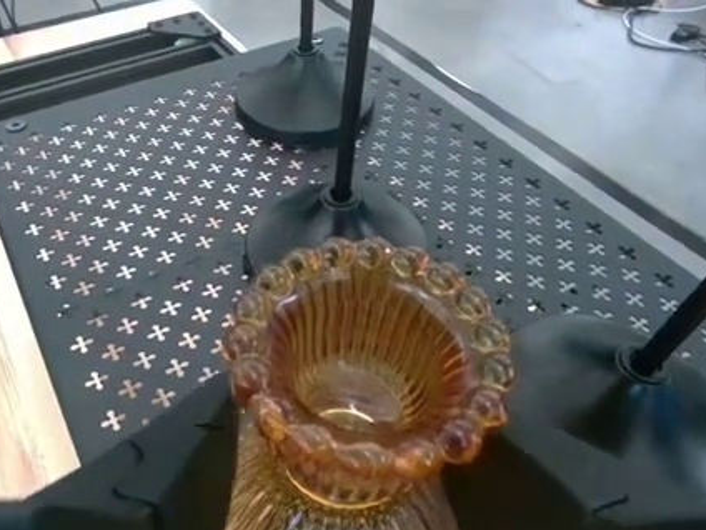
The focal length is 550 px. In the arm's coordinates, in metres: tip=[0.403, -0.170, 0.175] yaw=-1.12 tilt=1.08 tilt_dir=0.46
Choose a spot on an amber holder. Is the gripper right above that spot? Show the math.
Amber holder: pixel (360, 357)
Where the gripper would land: (338, 395)
Gap right in the image ≈ 0.002 m
Gap up in the image ≈ -0.004 m
Image right, in the arm's axes = (cos(yaw), sin(yaw)) = (cos(-1.12), sin(-1.12)) = (0.436, -0.900)
Image up, in the arm's axes = (-sin(yaw), cos(yaw)) = (0.900, 0.436)
Move = gap right · image right + gap up · image up = 0.002 · (0.436, -0.900) + (-0.004) · (0.900, 0.436) = (-0.003, -0.004) m
Target = tip + move = (0.403, -0.170) + (-0.003, -0.004) = (0.400, -0.174) m
Distance to move = √((-0.003)² + (-0.004)²) = 0.005 m
Lined up (within 0.02 m)? 0.005 < 0.02, so yes
